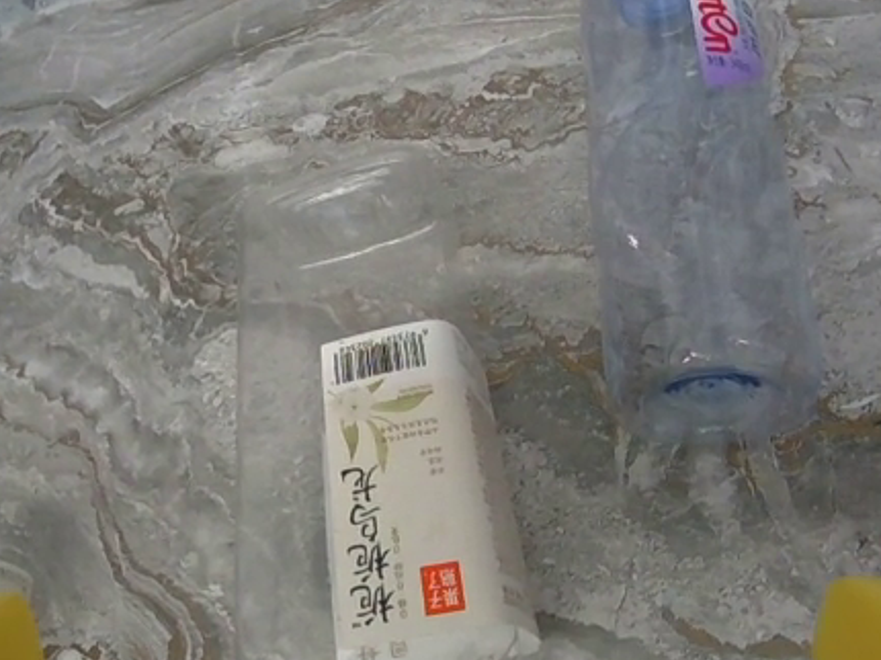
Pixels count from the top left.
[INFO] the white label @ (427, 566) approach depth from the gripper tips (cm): 7.2
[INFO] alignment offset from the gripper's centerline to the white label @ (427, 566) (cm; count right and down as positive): [0.1, 5.6]
